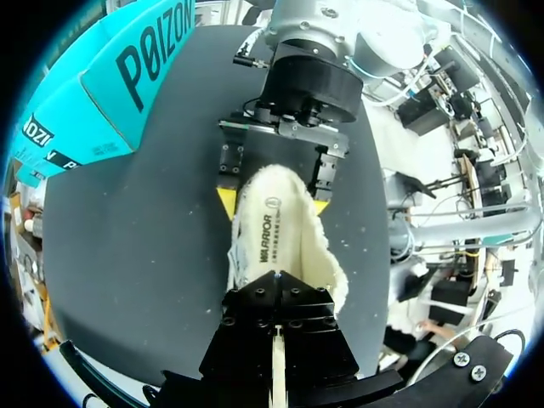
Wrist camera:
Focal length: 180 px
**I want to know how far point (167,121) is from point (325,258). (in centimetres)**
26.4 centimetres

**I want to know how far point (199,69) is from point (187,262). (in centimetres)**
31.8 centimetres

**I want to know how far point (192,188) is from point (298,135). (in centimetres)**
13.6 centimetres

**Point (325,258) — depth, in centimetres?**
14.1 centimetres

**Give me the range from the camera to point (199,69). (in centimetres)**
22.6 centimetres

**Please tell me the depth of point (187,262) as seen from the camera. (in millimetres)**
184 millimetres

